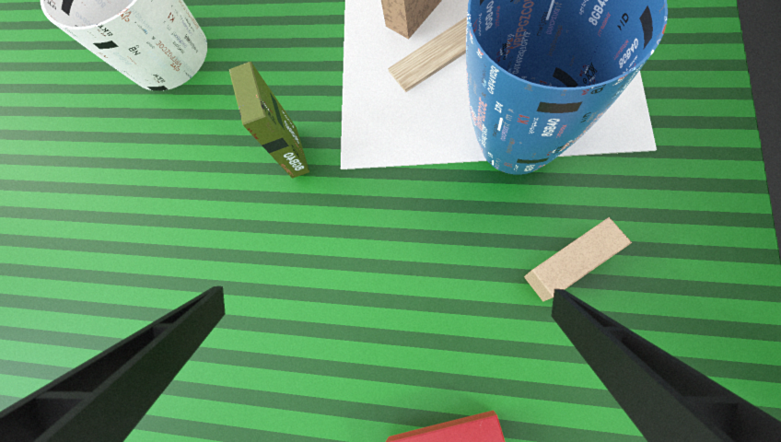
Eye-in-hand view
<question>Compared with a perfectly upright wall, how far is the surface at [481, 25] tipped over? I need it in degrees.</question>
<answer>3 deg.</answer>
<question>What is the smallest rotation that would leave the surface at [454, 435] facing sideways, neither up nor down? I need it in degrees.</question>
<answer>90 deg.</answer>
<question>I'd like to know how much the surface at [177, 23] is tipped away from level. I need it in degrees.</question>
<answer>86 deg.</answer>
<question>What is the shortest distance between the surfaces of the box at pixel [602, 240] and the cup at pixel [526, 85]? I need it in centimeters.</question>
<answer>4.7 cm.</answer>
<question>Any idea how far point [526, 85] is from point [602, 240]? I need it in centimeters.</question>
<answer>11.9 cm.</answer>
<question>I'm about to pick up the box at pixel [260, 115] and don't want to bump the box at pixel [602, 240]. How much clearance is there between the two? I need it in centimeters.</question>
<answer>16.8 cm.</answer>
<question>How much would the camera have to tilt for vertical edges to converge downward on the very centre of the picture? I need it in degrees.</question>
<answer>18 deg.</answer>
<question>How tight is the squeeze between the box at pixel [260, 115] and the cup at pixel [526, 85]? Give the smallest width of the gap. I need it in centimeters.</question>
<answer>11.2 cm.</answer>
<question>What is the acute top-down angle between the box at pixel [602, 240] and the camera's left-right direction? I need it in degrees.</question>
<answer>33 deg.</answer>
